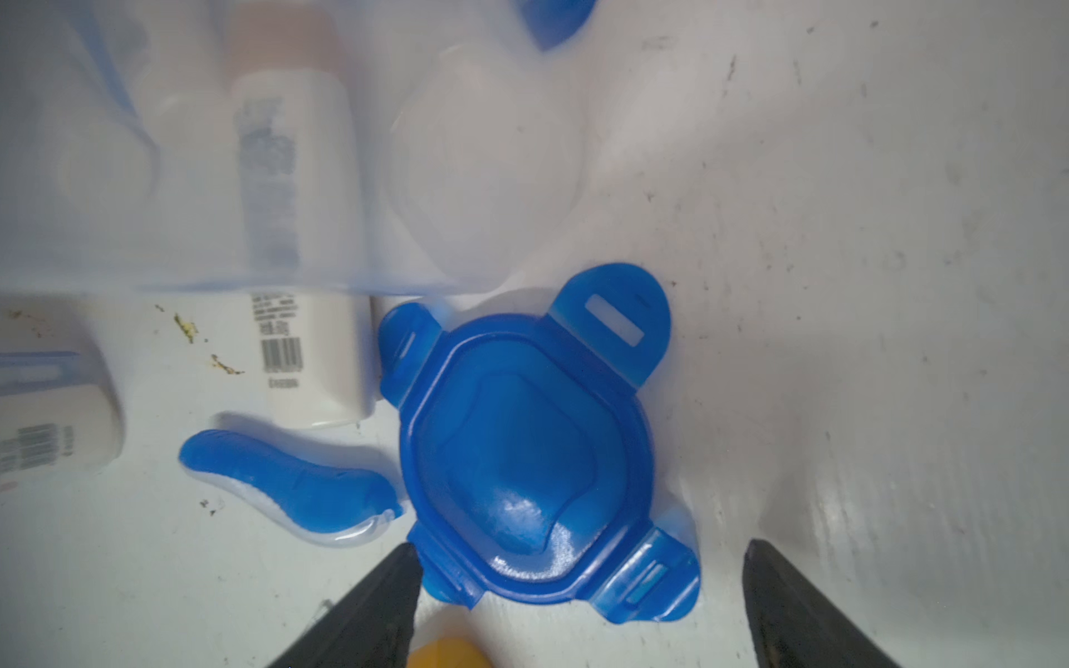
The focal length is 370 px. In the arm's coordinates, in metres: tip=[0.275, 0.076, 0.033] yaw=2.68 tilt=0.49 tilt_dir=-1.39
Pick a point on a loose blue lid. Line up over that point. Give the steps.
Loose blue lid: at (521, 452)
Spot straight below the gripper: (581, 532)
Gap right in the picture ≈ -0.018 m
Gap up in the picture ≈ 0.020 m
Picture right, in the arm's axes = (cos(yaw), sin(yaw)) = (cos(2.68), sin(2.68)) = (-0.895, 0.445)
Picture up, in the arm's axes = (-sin(yaw), cos(yaw)) = (-0.445, -0.895)
Move = gap right × picture right + gap up × picture up = -0.018 × (-0.895, 0.445) + 0.020 × (-0.445, -0.895) = (0.007, -0.026) m
New position = tip + move = (0.275, 0.076) + (0.007, -0.026) = (0.282, 0.050) m
Length of the move = √(0.007² + (-0.026)²) = 0.027 m
Already lined up (within 0.02 m)? 0.027 ≥ 0.02, so no
